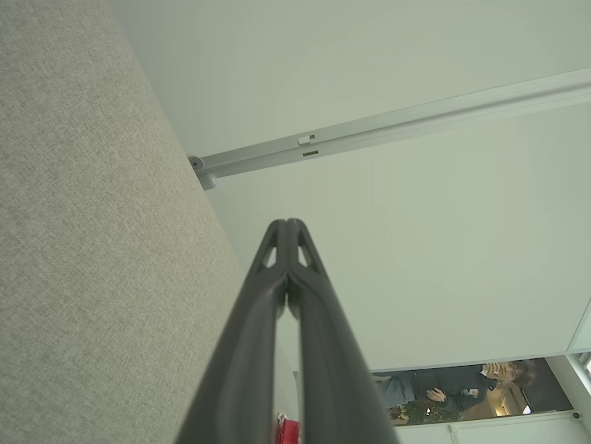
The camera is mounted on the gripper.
Input: Straight-line distance, pixel column 337, row 240 to pixel column 159, row 322, in cm? Tell me briefly.
Output: Straight line: 60.4 cm.
Input: Is pixel column 96, row 163 less than 14 cm away from where the picture was taken?
Output: No
Input: What depth would a depth sensor at the camera report for pixel column 175, row 288, in cm? Tell me briefly.
Output: Maybe 27.6 cm.
Input: What's the camera's distance to pixel column 159, row 322, in cm? Answer in a sentence.
Output: Its depth is about 24.5 cm.
Input: Are the camera and pixel column 184, row 342 more than 50 cm apart?
Output: No
Input: What's the range from the camera to pixel column 20, row 288, in cm? Tell me briefly.
Output: 14.3 cm from the camera.
Input: Could you check if pixel column 337, row 240 is closer to the camera than 50 cm?
Output: No
